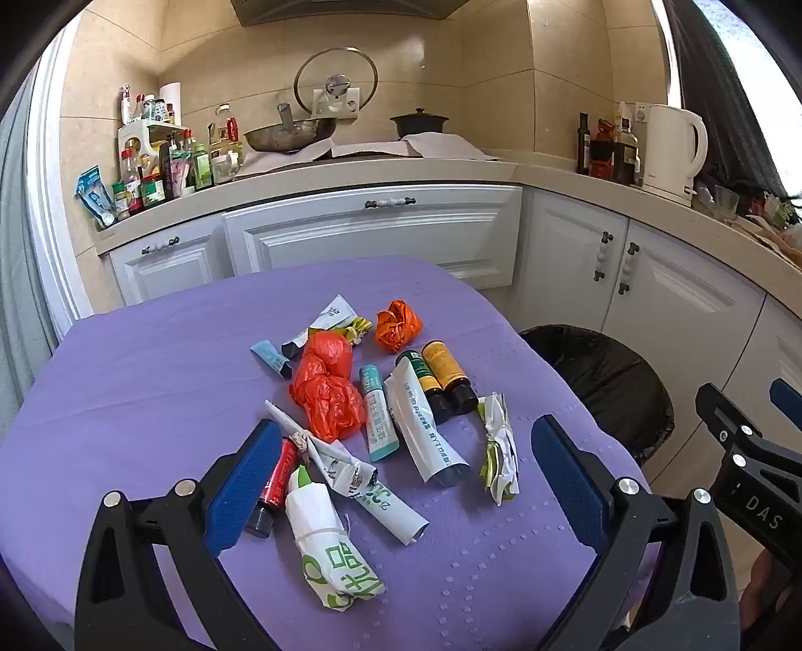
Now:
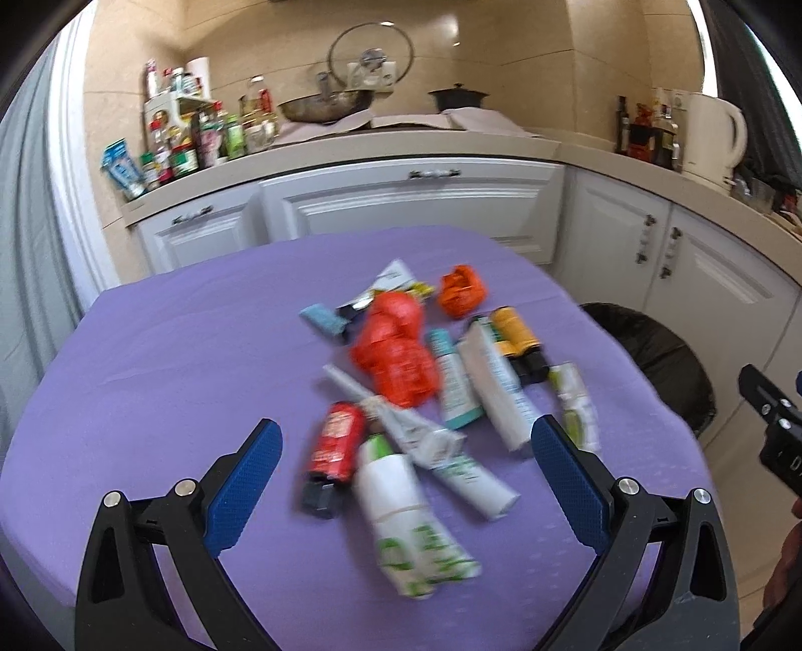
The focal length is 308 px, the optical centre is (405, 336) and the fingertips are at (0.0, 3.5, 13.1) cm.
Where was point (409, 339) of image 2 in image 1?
[338, 377]
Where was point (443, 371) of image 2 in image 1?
[370, 405]
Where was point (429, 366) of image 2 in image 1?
[355, 402]
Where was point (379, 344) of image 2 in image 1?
[309, 382]
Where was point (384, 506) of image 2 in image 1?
[303, 528]
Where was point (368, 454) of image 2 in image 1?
[293, 483]
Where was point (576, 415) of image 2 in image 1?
[498, 446]
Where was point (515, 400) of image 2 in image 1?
[430, 434]
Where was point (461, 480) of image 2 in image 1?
[378, 507]
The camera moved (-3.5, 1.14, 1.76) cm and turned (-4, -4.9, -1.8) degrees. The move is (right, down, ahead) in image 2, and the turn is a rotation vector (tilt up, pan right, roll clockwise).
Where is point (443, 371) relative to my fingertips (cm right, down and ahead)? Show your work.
In image 1: (370, 405)
Lens distortion: small
Without the rotation = (370, 405) rotated by (4, 4.9, 1.8) degrees = (395, 382)
Disparity in x = 395 - 443 = -48 px
Pixels from centre = 395 - 405 = -10 px
Depth = (focal length × move right - pixels from centre × move ahead) / disparity = (308 × (-3.5) - (-10) × 1.76) / (-48) = (-1078 - (-17.6)) / (-48) = -1060.4 / (-48) = 22.1 cm
Right of the camera = (x - centre x) × depth / focal length = (443 - 405) × 22.1 / 308 = 2.7 cm
Down from the camera = (y - centre y) × depth / focal length = (371 - 336) × 22.1 / 308 = 2.5 cm
Offset = (right, down, depth) - fingertips = (2.7, 2.5, 22.1) - (0.0, 3.5, 13.1) = (2.7, -1.0, 9.0) cm
Is that point where the fingertips would close? no
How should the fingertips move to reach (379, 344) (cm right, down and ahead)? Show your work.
In image 1: (309, 382)
Lens distortion: too large to triangulate
Estimated depth ≈ 20.3 cm
Right of the camera = (x - centre x) × depth / focal length = (379 - 405) × 20.3 / 308 = -1.7 cm
Down from the camera = (y - centre y) × depth / focal length = (344 - 336) × 20.3 / 308 = 0.5 cm
Offset = (right, down, depth) - fingertips = (-1.7, 0.5, 20.3) - (0.0, 3.5, 13.1) = (-1.7, -3.0, 7.2) cm
Is that point where the fingertips would close? no
